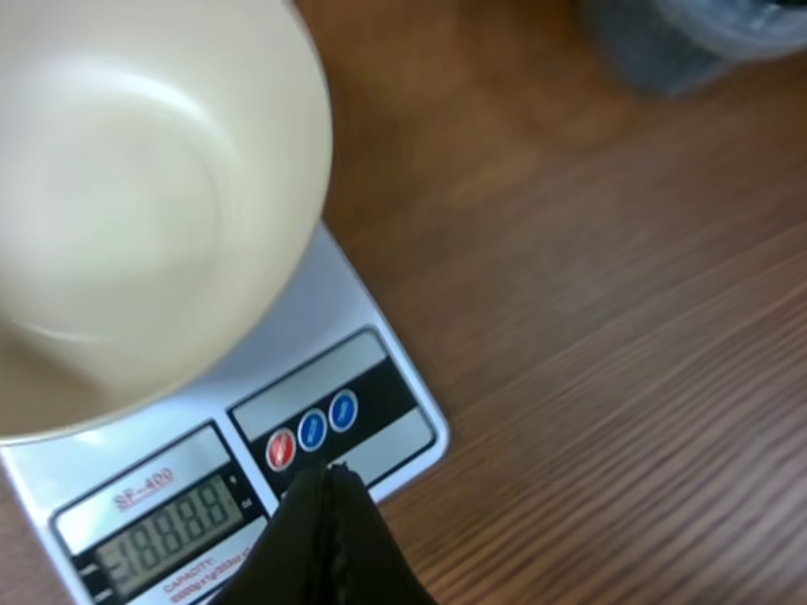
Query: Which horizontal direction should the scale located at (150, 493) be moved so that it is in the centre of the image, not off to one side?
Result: Right
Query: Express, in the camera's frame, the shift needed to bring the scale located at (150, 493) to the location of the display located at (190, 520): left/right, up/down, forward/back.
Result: Right: 0.6 in, down: 0.4 in and forward: 0.0 in
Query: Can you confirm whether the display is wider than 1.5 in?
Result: No
